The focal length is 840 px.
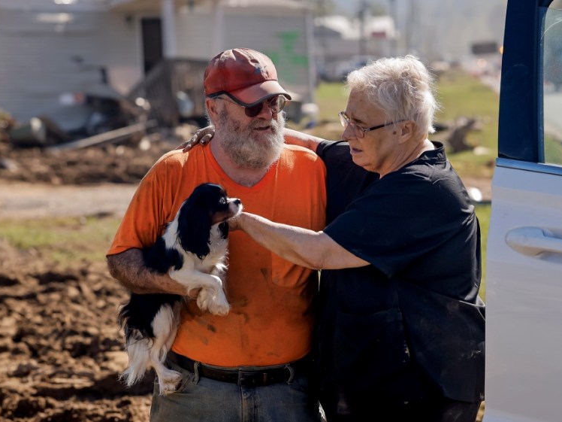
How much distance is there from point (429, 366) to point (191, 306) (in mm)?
1008

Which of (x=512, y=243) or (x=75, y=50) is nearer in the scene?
(x=512, y=243)

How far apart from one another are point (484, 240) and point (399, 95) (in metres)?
5.30

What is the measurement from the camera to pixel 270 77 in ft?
10.8

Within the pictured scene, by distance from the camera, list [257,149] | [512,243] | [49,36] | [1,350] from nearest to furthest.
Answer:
1. [512,243]
2. [257,149]
3. [1,350]
4. [49,36]

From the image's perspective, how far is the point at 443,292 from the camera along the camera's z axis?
2.80 meters

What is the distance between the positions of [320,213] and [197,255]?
0.55 m

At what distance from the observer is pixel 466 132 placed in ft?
58.0

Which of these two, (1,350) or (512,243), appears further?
(1,350)

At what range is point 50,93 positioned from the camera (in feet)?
71.2

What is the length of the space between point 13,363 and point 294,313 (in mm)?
3344

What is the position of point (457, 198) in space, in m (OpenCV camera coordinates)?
(0.60, -0.04, 2.83)

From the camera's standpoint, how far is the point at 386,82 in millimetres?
2881

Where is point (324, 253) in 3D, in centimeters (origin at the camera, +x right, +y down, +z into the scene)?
(14, 14, 278)

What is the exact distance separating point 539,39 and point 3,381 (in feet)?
13.8

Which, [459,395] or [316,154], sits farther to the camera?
[316,154]

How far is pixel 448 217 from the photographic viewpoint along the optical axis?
2.79 meters

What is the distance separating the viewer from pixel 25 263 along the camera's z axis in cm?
882

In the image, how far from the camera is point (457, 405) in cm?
282

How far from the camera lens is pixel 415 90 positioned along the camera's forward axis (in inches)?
114

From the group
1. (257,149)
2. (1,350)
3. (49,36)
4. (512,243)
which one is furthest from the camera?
(49,36)

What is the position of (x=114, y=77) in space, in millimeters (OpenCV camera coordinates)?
(-4474, -3596, 22753)

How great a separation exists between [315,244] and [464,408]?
2.47 feet
